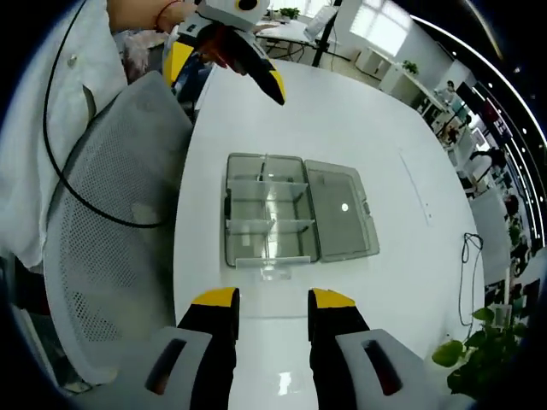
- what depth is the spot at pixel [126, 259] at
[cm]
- Depth: 15.3cm.
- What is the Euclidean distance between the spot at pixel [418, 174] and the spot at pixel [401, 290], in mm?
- 374mm
